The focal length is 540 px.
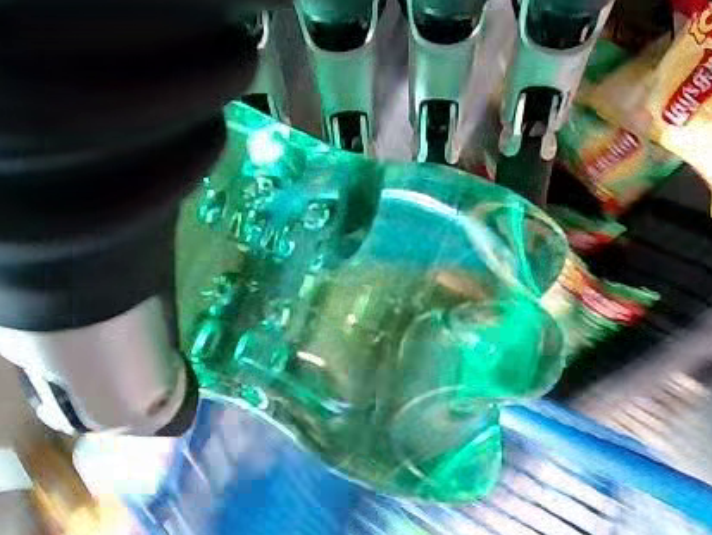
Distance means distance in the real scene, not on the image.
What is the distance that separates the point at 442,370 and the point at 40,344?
2.80 inches

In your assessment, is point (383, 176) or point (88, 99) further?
point (383, 176)

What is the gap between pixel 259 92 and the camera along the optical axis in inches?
6.66

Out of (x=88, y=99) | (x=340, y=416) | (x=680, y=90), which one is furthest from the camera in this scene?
(x=680, y=90)

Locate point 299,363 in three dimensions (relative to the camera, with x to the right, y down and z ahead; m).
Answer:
(-0.011, 0.019, 0.108)

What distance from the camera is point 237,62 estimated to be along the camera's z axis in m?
0.063

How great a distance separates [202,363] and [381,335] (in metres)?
0.037

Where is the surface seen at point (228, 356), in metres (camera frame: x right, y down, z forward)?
(-0.026, 0.018, 0.110)

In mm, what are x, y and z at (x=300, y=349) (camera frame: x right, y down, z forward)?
(-11, 17, 109)

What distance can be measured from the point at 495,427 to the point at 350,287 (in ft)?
0.141

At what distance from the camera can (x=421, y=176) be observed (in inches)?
4.74

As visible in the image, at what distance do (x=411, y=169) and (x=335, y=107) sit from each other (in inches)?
1.92

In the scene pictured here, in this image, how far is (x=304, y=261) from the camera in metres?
0.117

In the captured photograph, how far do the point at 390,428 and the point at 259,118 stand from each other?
3.00 inches

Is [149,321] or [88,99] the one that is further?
[149,321]

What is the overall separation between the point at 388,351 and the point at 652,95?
1.258ft

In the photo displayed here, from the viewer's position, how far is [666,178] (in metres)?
0.498

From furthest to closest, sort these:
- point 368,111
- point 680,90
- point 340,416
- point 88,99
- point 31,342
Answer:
1. point 680,90
2. point 368,111
3. point 340,416
4. point 31,342
5. point 88,99

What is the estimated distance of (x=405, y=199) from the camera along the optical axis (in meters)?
0.119

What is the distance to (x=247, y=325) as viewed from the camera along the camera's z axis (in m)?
0.111

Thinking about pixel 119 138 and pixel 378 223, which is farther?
pixel 378 223

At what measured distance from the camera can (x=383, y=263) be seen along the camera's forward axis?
0.116 metres

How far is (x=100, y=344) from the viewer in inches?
2.97
